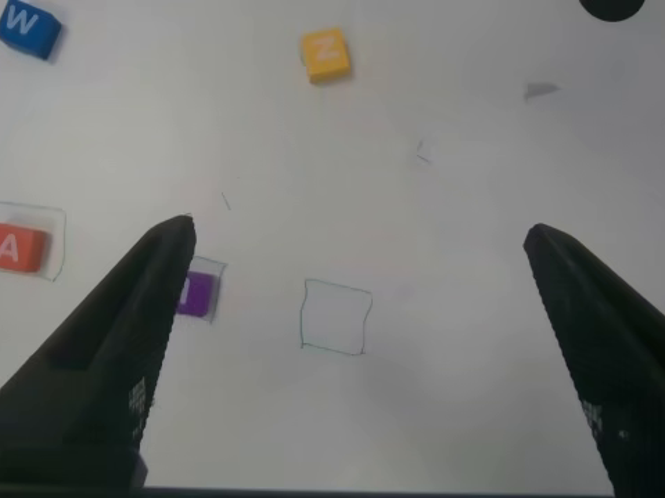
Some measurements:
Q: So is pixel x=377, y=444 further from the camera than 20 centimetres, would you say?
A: Yes.
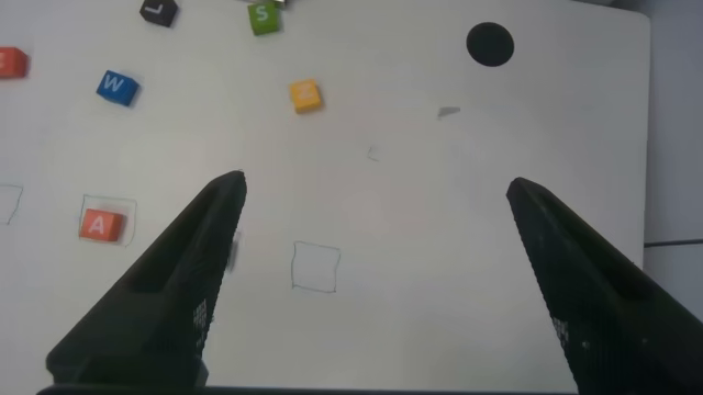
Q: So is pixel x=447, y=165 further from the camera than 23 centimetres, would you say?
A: Yes.
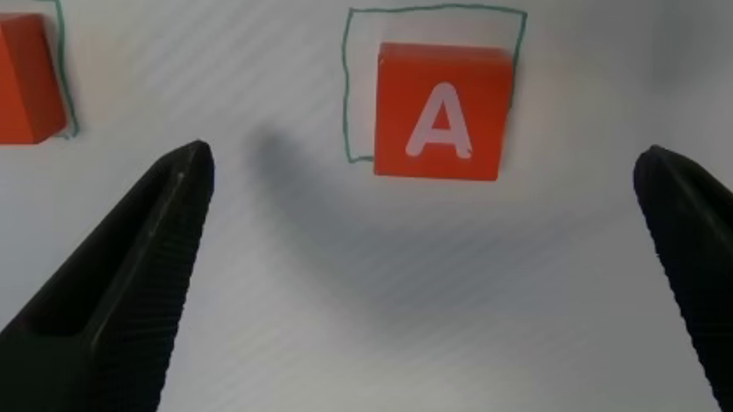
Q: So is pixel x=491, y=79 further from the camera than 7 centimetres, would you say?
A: Yes.
